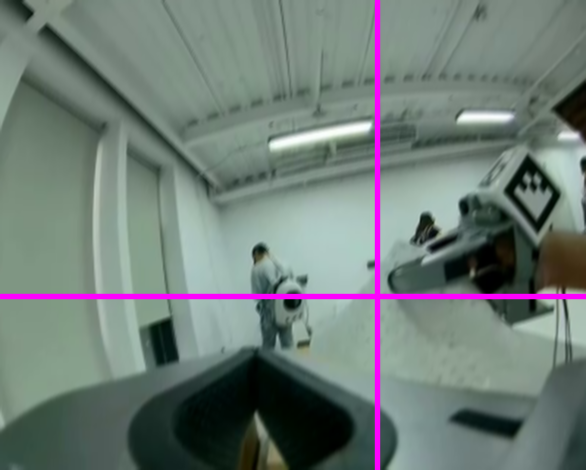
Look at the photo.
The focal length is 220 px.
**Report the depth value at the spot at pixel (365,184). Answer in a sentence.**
The depth is 3.6 meters.

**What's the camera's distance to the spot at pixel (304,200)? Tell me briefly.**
3.5 meters from the camera.

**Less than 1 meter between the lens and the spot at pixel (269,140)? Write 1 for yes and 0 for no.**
0

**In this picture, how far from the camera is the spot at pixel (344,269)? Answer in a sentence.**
The depth is 3.4 meters.

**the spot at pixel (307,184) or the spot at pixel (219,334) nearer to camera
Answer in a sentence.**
The spot at pixel (219,334) is in front.

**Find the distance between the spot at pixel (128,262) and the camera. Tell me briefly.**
Around 1.2 meters.

